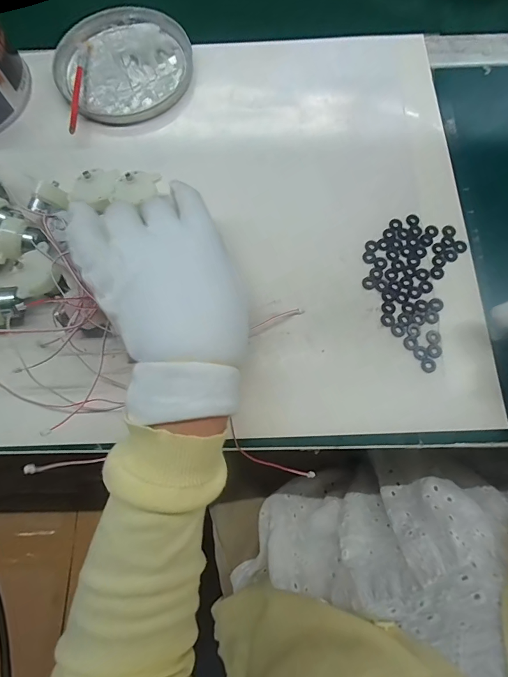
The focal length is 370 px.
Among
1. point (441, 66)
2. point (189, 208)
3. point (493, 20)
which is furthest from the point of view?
point (493, 20)

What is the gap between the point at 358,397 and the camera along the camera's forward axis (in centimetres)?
27.4

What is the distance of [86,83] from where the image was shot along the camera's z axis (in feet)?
1.178

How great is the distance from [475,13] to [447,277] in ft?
1.177

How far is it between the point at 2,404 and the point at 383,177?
35.8 cm

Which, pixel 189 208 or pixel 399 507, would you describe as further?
pixel 399 507

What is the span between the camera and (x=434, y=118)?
337 millimetres

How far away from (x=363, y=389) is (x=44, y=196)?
11.42 inches

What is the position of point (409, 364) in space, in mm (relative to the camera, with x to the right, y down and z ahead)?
(117, 19, 277)

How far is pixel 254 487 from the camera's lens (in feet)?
1.342

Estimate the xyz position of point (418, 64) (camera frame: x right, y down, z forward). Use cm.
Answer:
(15.9, -26.3, 35.3)

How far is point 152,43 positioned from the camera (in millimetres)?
359

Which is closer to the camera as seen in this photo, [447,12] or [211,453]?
[211,453]

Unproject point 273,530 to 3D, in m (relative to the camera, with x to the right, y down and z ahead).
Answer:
(0.020, 0.190, 0.367)

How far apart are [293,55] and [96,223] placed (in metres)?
0.284

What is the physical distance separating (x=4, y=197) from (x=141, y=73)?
18.0 centimetres

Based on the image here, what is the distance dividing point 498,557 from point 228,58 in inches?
19.15

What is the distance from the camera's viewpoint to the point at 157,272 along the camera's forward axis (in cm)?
21.5

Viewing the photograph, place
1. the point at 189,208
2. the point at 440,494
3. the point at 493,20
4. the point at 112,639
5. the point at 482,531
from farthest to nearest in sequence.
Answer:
the point at 493,20 > the point at 440,494 > the point at 482,531 > the point at 189,208 > the point at 112,639

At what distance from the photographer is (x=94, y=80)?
360mm

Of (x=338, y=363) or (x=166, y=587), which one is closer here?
(x=166, y=587)

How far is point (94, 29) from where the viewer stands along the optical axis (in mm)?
368

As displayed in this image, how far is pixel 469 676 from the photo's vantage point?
0.187 meters
